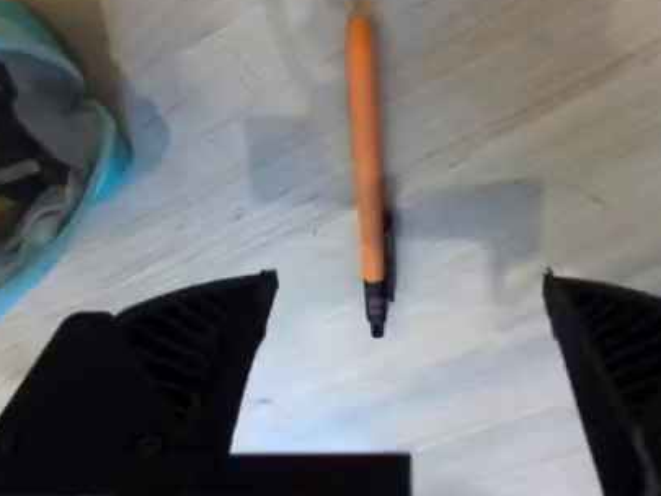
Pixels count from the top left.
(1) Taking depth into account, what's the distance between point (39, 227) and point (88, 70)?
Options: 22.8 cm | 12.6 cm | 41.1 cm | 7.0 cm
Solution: 7.0 cm
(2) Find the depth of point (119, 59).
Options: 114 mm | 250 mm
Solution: 250 mm
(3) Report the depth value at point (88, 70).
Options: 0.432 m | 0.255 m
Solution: 0.255 m
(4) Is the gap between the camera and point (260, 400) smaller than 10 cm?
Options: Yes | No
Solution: No
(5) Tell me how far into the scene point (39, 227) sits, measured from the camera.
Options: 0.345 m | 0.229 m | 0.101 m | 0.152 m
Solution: 0.229 m
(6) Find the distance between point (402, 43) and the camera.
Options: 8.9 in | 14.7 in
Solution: 8.9 in
